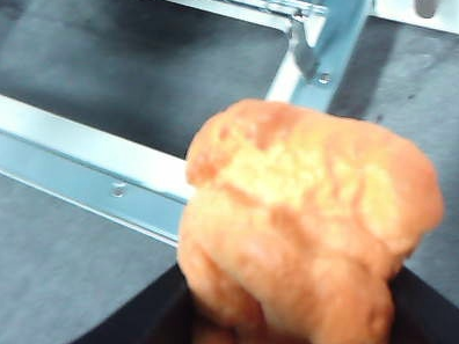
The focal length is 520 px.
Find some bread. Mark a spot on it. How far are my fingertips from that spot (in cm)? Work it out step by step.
Where the fingertips would meet: at (289, 265), depth ≈ 12.3 cm
Bread: at (304, 234), depth ≈ 9.7 cm
Ahead = object depth - fingertip depth = 9.7 - 12.3 = -2.6 cm
Right of the fingertips ≈ 0.3 cm
Down from the fingertips ≈ -1.2 cm
Total distance = sqrt(ahead^2 + right^2 + down^2) = sqrt((-2.6)^2 + 0.3^2 + (-1.2)^2) = 2.9 cm
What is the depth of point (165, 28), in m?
0.353
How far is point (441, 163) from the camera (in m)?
0.281
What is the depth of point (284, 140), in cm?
10.4
